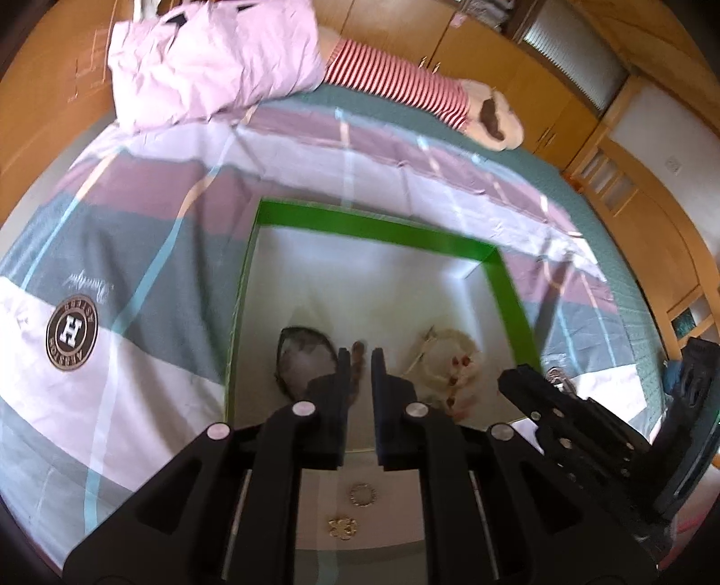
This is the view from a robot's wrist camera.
1. Does the box located at (373, 227) or the spot at pixel (434, 159) sit farther from the camera?
The spot at pixel (434, 159)
2. Of the spot at pixel (594, 281) and the spot at pixel (191, 294), is the latter farther from the camera? Write 1 for yes and 0 for no.
0
3. The bedspread located at (134, 216) — depth?
About 25.2 centimeters
4. Does the spot at pixel (561, 290) appear deeper in the image than the spot at pixel (378, 258)? Write 1 for yes and 0 for no.
1
5. the camera and the spot at pixel (193, 259) more than 50 centimeters apart? Write 1 for yes and 0 for no.
0
6. Determine the distance from the bedspread located at (134, 216) to the box located at (373, 227).
About 29.6 centimeters
